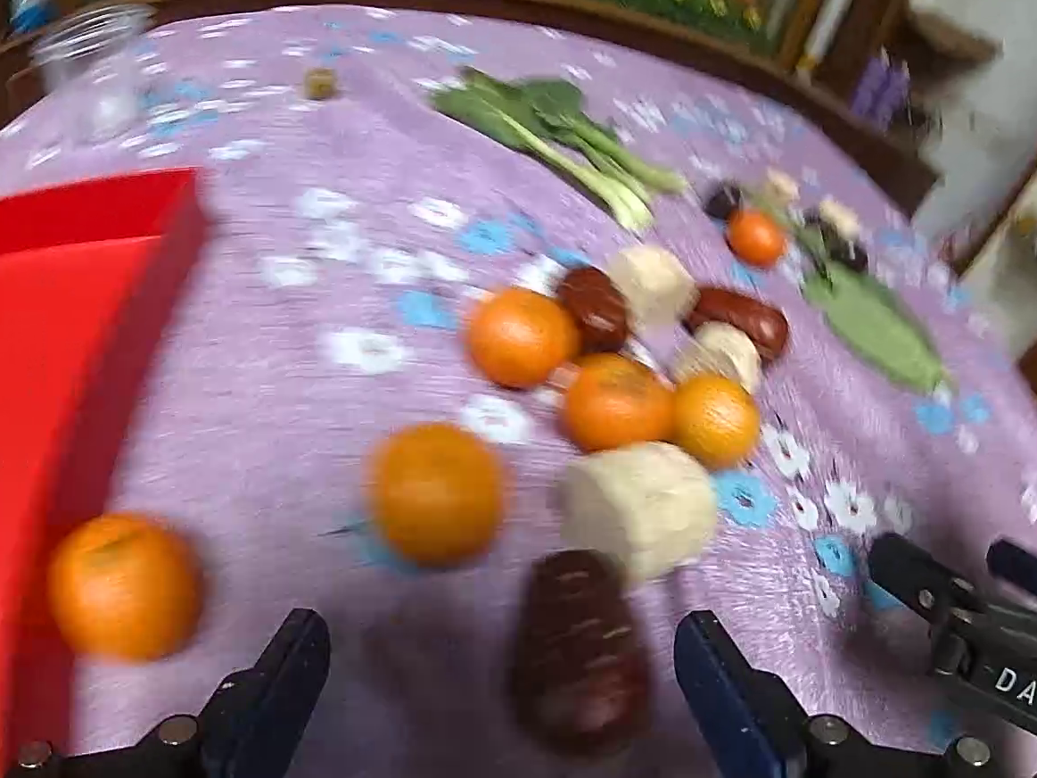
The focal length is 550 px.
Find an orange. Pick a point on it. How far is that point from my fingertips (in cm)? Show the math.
Where the fingertips would meet: pixel (500, 611), depth ≈ 13.1 cm
Orange: pixel (436, 482), depth ≈ 12.3 cm
Forward = object depth - fingertip depth = 12.3 - 13.1 = -0.8 cm
Right of the fingertips ≈ -1.4 cm
Down from the fingertips ≈ -3.2 cm
Distance = √(forward² + right² + down²) = √((-0.8)² + (-1.4)² + (-3.2)²) = 3.6 cm
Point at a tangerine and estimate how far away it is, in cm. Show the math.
Pixel: (614, 405)
Edges: (563, 402), (672, 402)
Size in pixels = 672 - 563 = 109 px
Real size ≈ 3.3 cm
Depth = focal length × real size / size in pixels = 550 × 3.3 / 109 = 16.7 cm
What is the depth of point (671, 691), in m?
0.136
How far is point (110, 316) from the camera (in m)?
0.125
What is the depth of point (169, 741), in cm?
6.6
